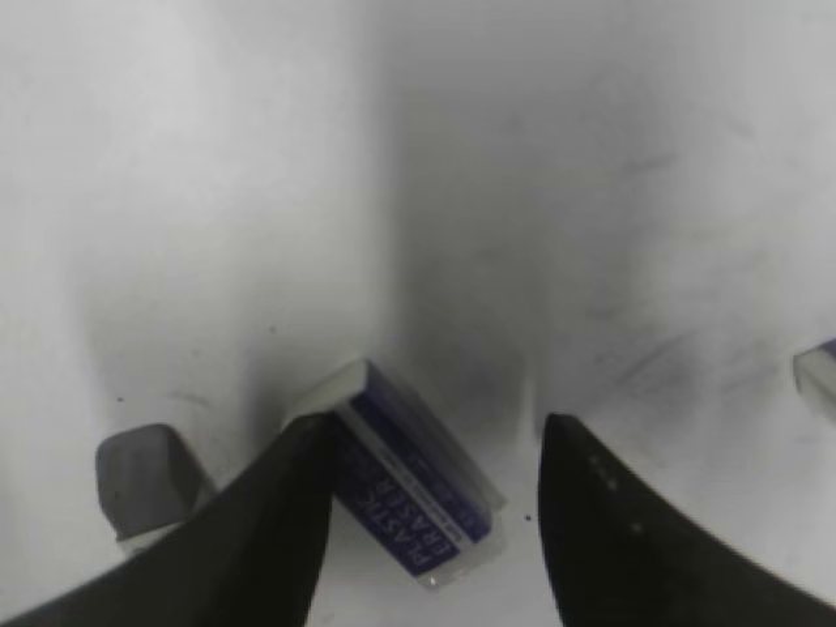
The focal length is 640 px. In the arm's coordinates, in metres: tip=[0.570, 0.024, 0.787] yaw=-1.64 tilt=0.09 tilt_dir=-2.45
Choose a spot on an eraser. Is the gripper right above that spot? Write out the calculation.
Eraser: pixel (412, 490)
Spot straight below the gripper: (430, 459)
Gap right in the picture ≈ -0.004 m
Gap up in the picture ≈ -0.007 m
Picture right, in the arm's axes = (cos(yaw), sin(yaw)) = (cos(-1.64), sin(-1.64)) = (-0.069, -0.998)
Picture up, in the arm's axes = (-sin(yaw), cos(yaw)) = (0.998, -0.069)
Move = gap right × picture right + gap up × picture up = -0.004 × (-0.069, -0.998) + (-0.007) × (0.998, -0.069) = (-0.007, 0.004) m
Goal = tip + move = (0.570, 0.024) + (-0.007, 0.004) = (0.563, 0.028) m
Length of the move = √((-0.007)² + 0.004²) = 0.008 m
Lined up (within 0.02 m)? 0.008 < 0.02, so yes
